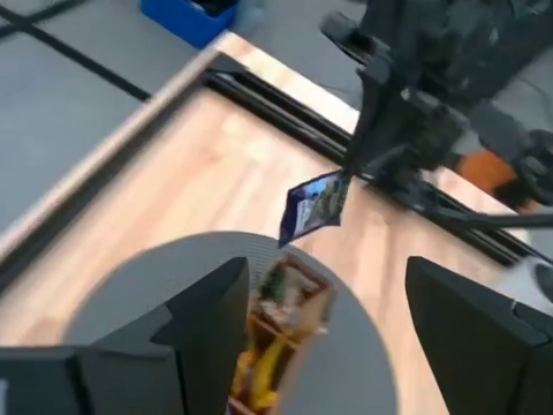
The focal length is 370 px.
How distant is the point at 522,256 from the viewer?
2.267 ft

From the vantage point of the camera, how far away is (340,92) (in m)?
2.422

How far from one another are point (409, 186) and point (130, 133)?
1.481ft

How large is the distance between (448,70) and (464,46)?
0.018m

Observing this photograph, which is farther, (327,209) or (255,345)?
(255,345)

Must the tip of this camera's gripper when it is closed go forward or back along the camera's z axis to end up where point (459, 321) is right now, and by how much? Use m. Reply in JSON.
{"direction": "back", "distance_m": 0.033}

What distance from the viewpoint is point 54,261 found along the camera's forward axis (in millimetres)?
385

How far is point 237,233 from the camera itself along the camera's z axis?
1.594ft

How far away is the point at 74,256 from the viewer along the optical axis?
1.293ft

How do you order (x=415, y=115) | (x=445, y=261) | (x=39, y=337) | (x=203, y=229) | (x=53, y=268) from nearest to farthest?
(x=415, y=115) < (x=39, y=337) < (x=53, y=268) < (x=203, y=229) < (x=445, y=261)

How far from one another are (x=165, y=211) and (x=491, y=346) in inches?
17.19

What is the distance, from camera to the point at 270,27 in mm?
2501

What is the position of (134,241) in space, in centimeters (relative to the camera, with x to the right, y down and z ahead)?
(-16.0, 3.8, 42.8)

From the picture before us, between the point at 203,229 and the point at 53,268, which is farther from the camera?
the point at 203,229

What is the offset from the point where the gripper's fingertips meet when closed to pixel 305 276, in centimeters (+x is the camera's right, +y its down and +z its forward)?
(1.8, 5.7, 31.1)

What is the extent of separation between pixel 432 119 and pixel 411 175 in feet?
1.236

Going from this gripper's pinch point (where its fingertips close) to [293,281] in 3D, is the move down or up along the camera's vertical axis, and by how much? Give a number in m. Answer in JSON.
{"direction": "down", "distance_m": 0.062}

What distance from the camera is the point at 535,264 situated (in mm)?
592

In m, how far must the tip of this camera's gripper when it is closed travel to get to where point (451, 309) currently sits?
0.037

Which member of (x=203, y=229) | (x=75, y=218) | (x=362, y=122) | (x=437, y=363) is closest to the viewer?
(x=437, y=363)

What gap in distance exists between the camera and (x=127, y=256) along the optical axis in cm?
41.5

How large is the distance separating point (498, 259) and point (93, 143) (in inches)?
55.83

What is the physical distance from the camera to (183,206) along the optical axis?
480 millimetres

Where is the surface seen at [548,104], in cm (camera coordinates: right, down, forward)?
(306.3, -116.0, 400.6)

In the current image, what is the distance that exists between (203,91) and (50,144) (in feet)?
3.463

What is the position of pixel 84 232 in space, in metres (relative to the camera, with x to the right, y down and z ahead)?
(-0.207, 0.027, 0.412)

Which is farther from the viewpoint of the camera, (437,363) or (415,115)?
(415,115)
